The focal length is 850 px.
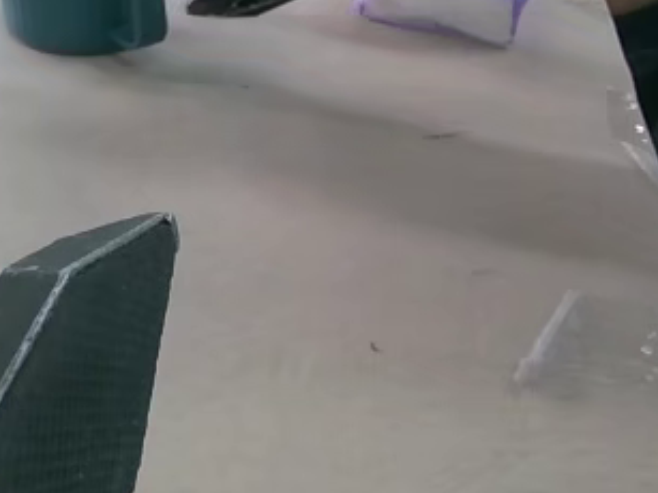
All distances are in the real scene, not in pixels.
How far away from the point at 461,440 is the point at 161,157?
7.12 inches

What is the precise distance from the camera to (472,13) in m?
0.47

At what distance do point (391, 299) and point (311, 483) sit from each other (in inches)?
3.30

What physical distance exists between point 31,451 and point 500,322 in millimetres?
246

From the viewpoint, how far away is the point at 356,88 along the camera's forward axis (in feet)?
1.40

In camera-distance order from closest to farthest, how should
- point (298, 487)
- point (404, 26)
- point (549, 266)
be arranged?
point (298, 487), point (549, 266), point (404, 26)

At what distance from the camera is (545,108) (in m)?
0.43

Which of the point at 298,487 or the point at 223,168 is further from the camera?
the point at 223,168

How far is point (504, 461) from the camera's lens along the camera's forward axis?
25.2 cm

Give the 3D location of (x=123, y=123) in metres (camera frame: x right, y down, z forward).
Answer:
(-0.091, -0.055, 0.382)

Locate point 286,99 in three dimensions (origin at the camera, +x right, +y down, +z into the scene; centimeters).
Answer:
(-2.0, -7.2, 41.1)

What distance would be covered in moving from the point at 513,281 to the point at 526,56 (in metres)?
0.21

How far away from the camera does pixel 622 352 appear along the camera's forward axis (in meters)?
0.29

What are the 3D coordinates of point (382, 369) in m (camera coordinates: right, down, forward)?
(0.018, 0.040, 0.277)

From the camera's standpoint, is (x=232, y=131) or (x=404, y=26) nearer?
(x=232, y=131)

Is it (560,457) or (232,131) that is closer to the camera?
(560,457)

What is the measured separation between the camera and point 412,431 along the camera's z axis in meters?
0.26

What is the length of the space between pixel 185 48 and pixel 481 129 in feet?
0.53

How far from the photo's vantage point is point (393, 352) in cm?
28.4

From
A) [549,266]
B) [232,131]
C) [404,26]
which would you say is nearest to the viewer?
[549,266]

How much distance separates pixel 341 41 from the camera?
46.9 cm

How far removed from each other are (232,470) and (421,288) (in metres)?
0.10

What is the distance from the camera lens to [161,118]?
38.6 centimetres
